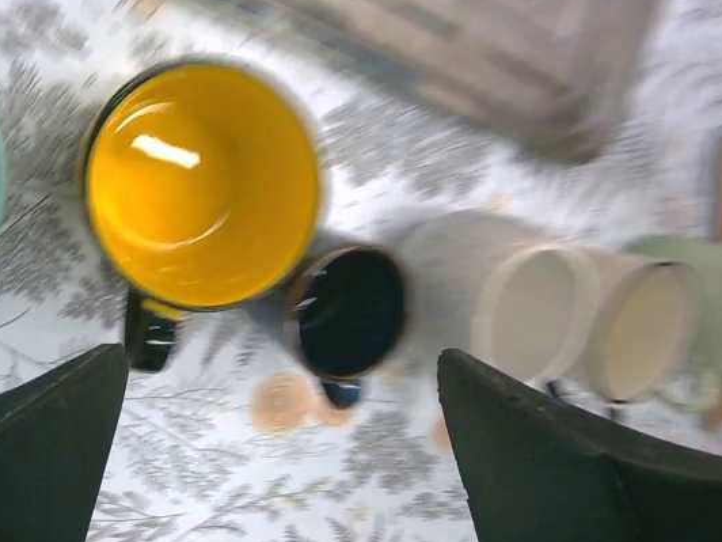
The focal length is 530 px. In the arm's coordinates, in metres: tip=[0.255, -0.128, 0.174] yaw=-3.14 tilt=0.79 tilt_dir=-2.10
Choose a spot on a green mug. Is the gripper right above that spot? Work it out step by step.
Green mug: at (707, 256)
Spot straight below the gripper: (214, 313)
Gap right in the image: about 0.365 m
Gap up in the image: about -0.001 m
Image right, in the arm's axes = (cos(yaw), sin(yaw)) = (cos(-3.14), sin(-3.14)) = (-1.000, -0.002)
Image up, in the arm's axes = (-sin(yaw), cos(yaw)) = (0.002, -1.000)
Move = gap right * image right + gap up * image up = 0.365 * (-1.000, -0.002) + (-0.001) * (0.002, -1.000) = (-0.365, 0.000) m
New position = tip + move = (0.255, -0.128) + (-0.365, 0.000) = (-0.110, -0.128) m
Length of the move = sqrt((-0.365)^2 + 0.000^2) = 0.365 m
Lined up (within 0.02 m)? 0.365 >= 0.02, so no
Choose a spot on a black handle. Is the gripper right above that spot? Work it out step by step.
Black handle: at (149, 330)
Spot straight below the gripper: (214, 313)
Gap right in the image: about -0.021 m
Gap up in the image: about -0.008 m
Image right, in the arm's axes = (cos(yaw), sin(yaw)) = (cos(-3.14), sin(-3.14)) = (-1.000, -0.002)
Image up, in the arm's axes = (-sin(yaw), cos(yaw)) = (0.002, -1.000)
Move = gap right * image right + gap up * image up = -0.021 * (-1.000, -0.002) + (-0.008) * (0.002, -1.000) = (0.021, 0.008) m
New position = tip + move = (0.255, -0.128) + (0.021, 0.008) = (0.276, -0.120) m
Length of the move = sqrt(0.021^2 + 0.008^2) = 0.022 m
Lined up (within 0.02 m)? 0.022 >= 0.02, so no
